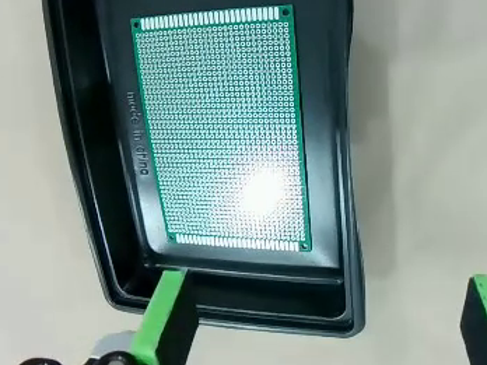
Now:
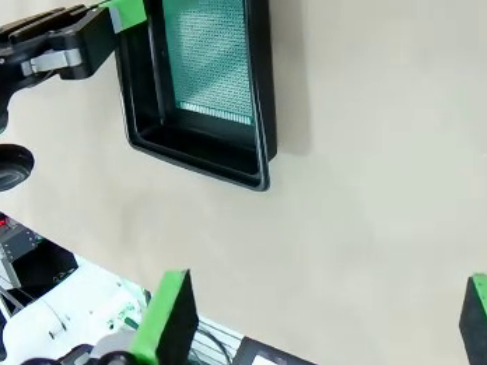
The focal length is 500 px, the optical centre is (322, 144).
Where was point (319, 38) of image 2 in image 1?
[416, 130]
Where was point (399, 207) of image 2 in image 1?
out of view
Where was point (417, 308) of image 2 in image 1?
out of view
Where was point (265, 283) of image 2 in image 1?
out of view
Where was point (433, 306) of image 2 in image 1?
out of view
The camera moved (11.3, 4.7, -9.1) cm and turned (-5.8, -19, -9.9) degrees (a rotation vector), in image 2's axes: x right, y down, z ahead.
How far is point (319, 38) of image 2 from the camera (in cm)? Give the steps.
Same point in image 1: (416, 130)
Lens distortion: small
Corrected for the turn = (416, 130) rotated by (5.8, 19, 9.9) degrees = (613, 108)
Shift in x = 613 - 319 = 294 px
Pixels from centre = 613 - 322 = 291 px
Depth = (focal length * move right - pixels from centre * move ahead) / shift = (500 * 11.3 - 291 * (-9.1)) / 294 = (5650 - (-2648.1)) / 294 = 8298.1 / 294 = 28.2 cm
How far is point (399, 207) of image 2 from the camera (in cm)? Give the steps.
Same point in image 1: out of view, so can't triangulate
Depth by eye ≈ 29.7 cm
